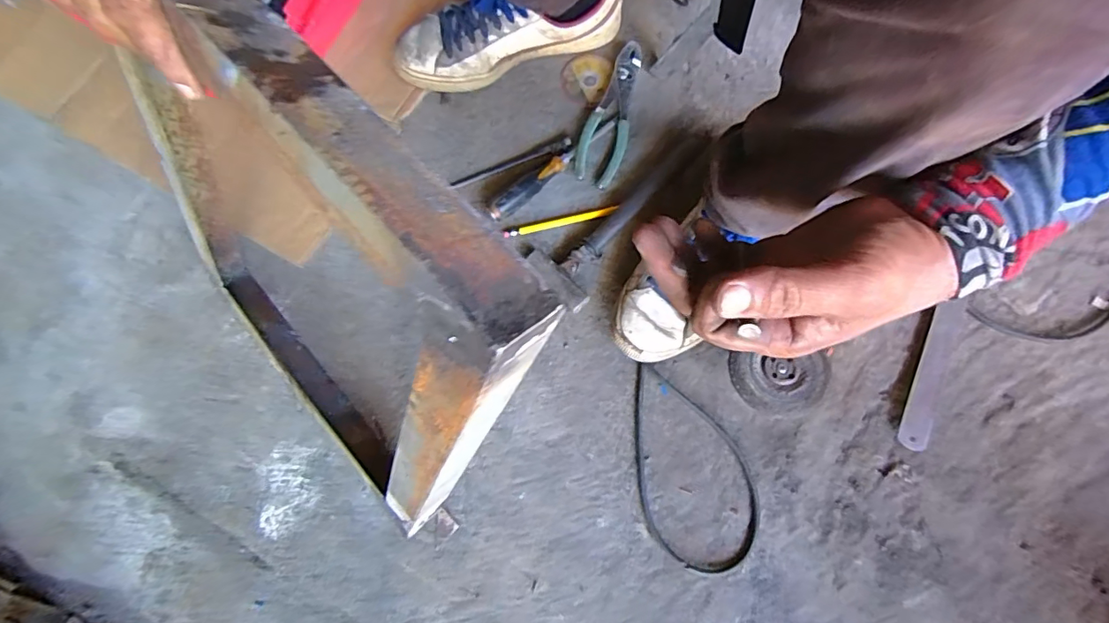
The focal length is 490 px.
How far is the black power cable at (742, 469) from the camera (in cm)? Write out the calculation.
Opposite edges: (657, 369), (691, 570)
Real size across the view ≈ 20.7 cm
Apparent size = √((691 − 657)² + (570 − 369)²) = 204 px
Depth = focal length × real size / apparent size = 490 × 20.7 / 204 = 49.7 cm
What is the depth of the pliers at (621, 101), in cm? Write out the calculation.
Opposite edges: (637, 42), (582, 179)
Real size across the view ≈ 17.9 cm
Apparent size = √((637 − 582)² + (179 − 42)²) = 148 px
Depth = focal length × real size / apparent size = 490 × 17.9 / 148 = 59.3 cm
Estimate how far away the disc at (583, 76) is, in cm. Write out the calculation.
Opposite edges: (595, 53), (569, 95)
Real size across the view ≈ 6.2 cm
Apparent size = √((595 − 569)² + (95 − 53)²) = 49 px
Depth = focal length × real size / apparent size = 490 × 6.2 / 49 = 62.0 cm
